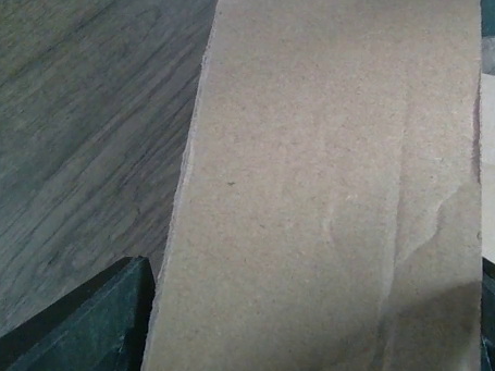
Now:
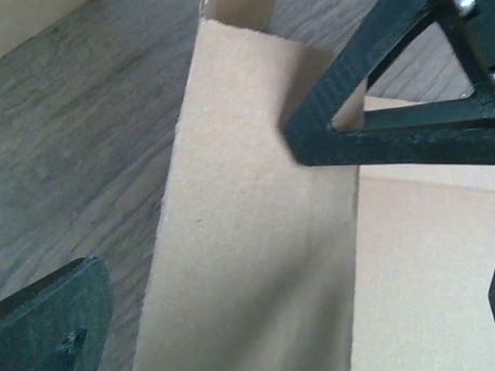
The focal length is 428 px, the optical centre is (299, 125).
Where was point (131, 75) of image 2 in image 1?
[92, 33]
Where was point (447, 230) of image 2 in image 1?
hidden
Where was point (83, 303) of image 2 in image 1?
on the gripper
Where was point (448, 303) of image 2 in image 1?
hidden
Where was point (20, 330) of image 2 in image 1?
on the gripper
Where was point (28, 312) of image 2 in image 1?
on the gripper
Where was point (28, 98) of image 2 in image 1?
out of view
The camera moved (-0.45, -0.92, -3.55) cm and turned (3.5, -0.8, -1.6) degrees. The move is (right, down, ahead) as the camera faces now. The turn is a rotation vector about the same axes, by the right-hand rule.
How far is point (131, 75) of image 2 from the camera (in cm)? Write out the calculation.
In image 1: (92, 33)
Lens distortion: small
Without the rotation = (92, 33) rotated by (-3.5, 0.8, 1.6) degrees = (104, 55)
Shift in x = 104 - 131 = -27 px
Pixels from centre = 104 - 299 = -195 px
Depth = (focal length * move right - pixels from centre * move ahead) / shift = (428 * (-0.45) - (-195) * (-3.55)) / (-27) = (-192.6 - 692.25) / (-27) = -884.85 / (-27) = 32.8 cm
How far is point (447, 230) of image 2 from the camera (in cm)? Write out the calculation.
In image 1: hidden, so can't triangulate
Depth ~ 30.0 cm
